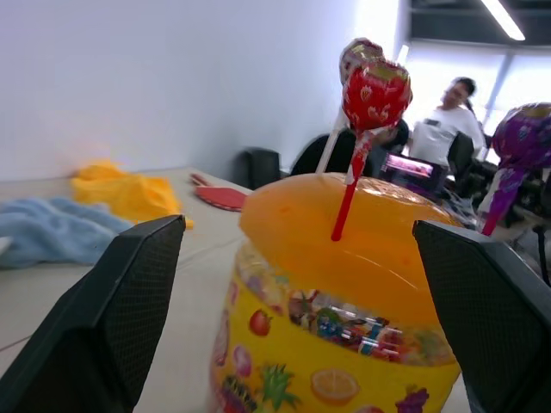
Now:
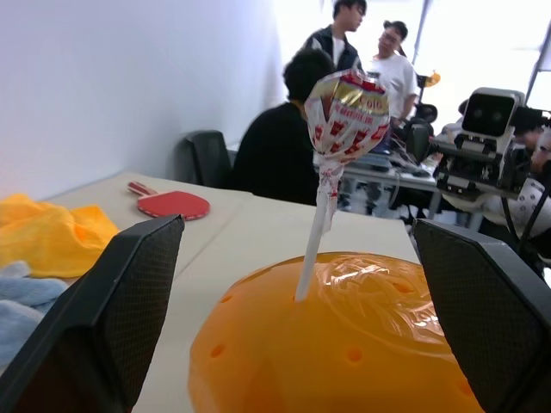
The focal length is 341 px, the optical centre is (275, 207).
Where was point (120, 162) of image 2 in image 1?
[187, 157]
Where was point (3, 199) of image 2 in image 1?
[94, 162]
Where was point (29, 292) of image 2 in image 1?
[108, 223]
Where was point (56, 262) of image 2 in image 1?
[128, 211]
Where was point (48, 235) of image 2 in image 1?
[126, 190]
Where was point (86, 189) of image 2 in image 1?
[155, 172]
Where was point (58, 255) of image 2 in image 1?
[130, 206]
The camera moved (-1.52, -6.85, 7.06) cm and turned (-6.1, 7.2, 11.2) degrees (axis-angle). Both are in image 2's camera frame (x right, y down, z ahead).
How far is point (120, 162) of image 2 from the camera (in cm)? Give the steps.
Same point in image 1: (187, 157)
Lens distortion: small
Corrected for the turn = (187, 157) rotated by (6.1, -7.2, -11.2) degrees = (125, 140)
Disparity in y = 140 - 162 = -22 px
Pixels from centre = 140 - 207 = -67 px
Depth = (focal length * move down - pixels from centre * move ahead) / disparity = (341 * (-6.85) - (-67) * 7.06) / (-22) = (-2335.85 - (-473.02)) / (-22) = -1862.83 / (-22) = 84.7 cm
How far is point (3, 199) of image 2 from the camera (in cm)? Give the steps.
Same point in image 1: (94, 162)
Lens distortion: too large to triangulate
Estimated depth: about 57.9 cm
